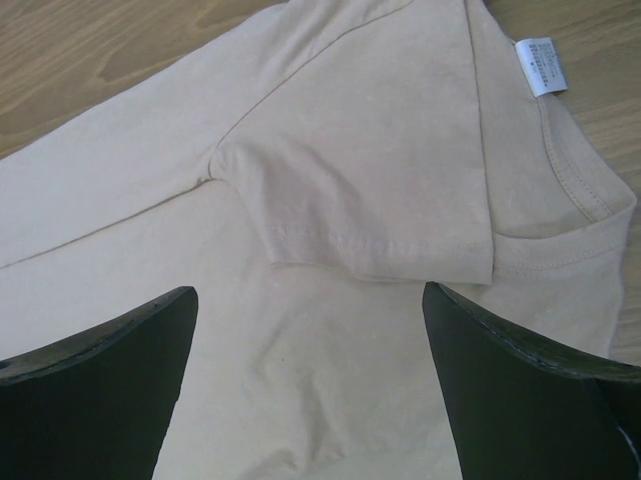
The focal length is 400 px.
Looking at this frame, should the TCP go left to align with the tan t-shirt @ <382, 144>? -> no
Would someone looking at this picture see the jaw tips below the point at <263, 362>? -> No.
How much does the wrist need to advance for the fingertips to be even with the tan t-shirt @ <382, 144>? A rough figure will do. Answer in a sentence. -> The remaining forward travel before the fingers are even with the tan t-shirt @ <382, 144> is 13 cm.
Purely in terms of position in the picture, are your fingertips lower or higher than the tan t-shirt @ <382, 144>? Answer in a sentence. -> The fingertips are lower in the picture.
